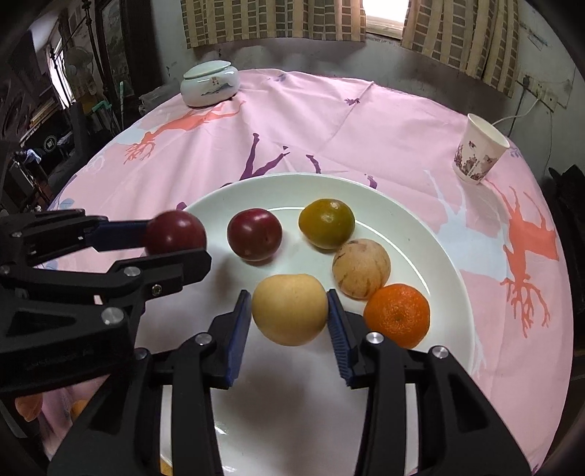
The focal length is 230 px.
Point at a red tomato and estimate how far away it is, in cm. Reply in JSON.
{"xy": [255, 232], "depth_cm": 15.4}
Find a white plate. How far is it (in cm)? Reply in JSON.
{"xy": [289, 417], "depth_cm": 11.3}
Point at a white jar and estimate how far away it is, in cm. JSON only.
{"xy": [210, 83], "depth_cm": 35.2}
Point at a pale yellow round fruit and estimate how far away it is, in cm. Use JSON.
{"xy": [289, 304], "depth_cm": 9.9}
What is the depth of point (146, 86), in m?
1.028
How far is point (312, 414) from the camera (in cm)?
11.3
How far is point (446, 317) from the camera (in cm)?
12.6
